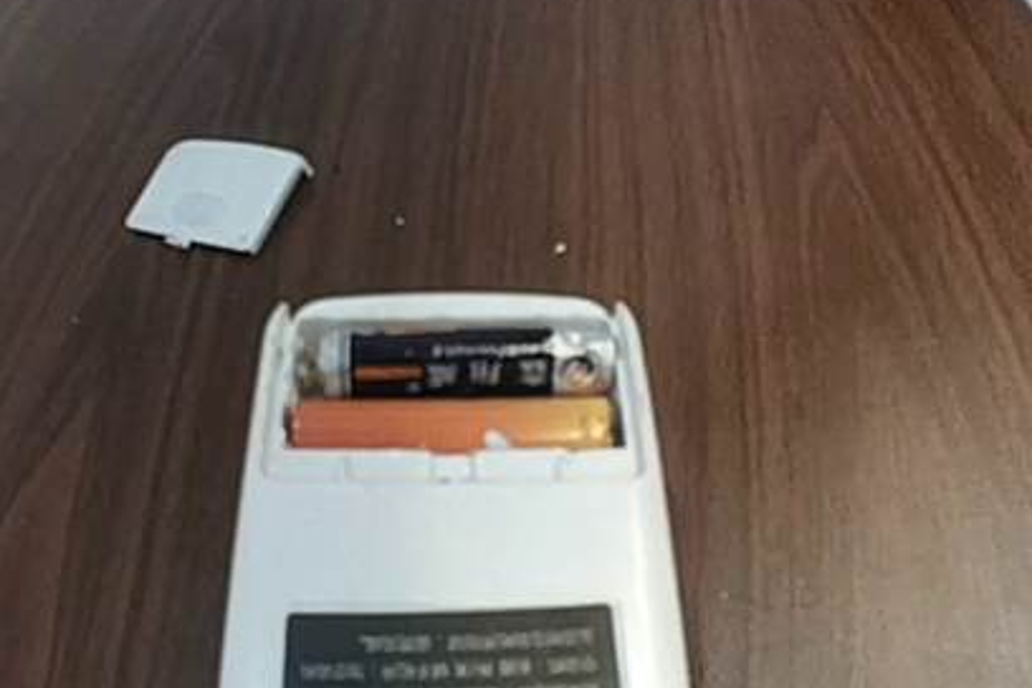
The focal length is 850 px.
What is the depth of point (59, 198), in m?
0.26
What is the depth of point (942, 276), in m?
0.17
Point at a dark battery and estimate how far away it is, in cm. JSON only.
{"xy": [466, 360], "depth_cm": 11.9}
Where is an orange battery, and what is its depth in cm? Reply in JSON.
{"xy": [443, 426], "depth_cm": 11.2}
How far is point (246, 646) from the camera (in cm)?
8.8
